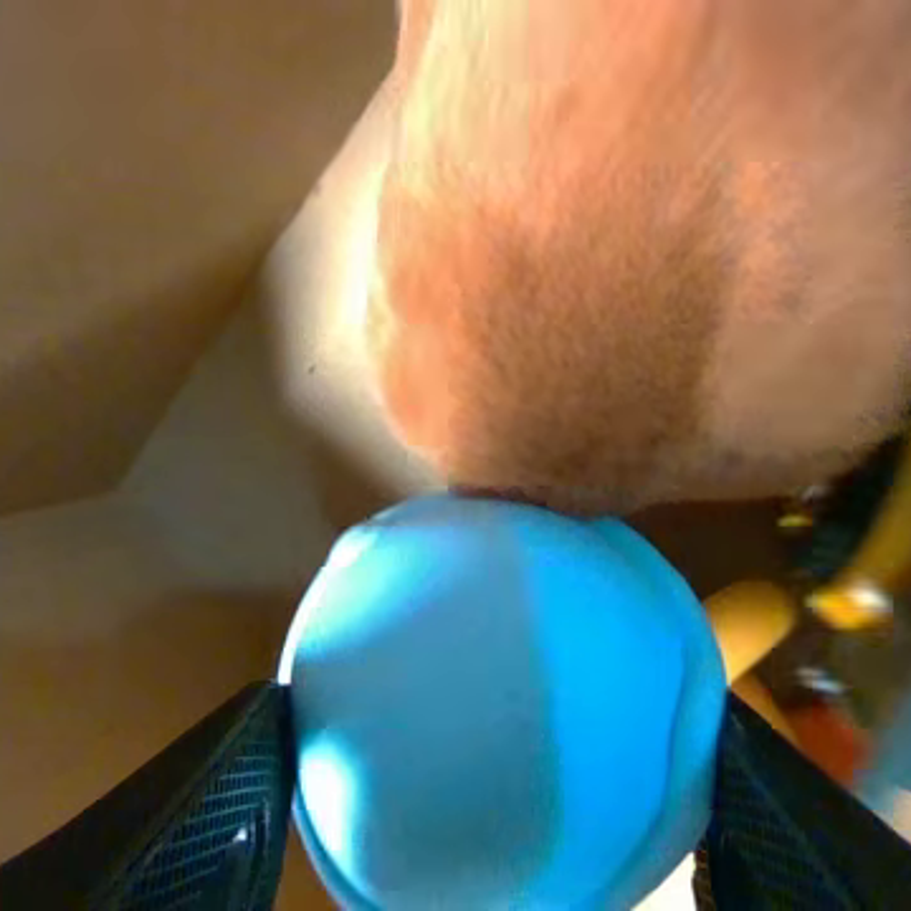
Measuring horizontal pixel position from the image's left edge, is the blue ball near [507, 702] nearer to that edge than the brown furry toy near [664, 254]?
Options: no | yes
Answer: yes
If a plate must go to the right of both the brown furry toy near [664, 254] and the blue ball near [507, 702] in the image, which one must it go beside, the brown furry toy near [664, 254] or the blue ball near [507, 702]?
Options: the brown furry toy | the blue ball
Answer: the brown furry toy
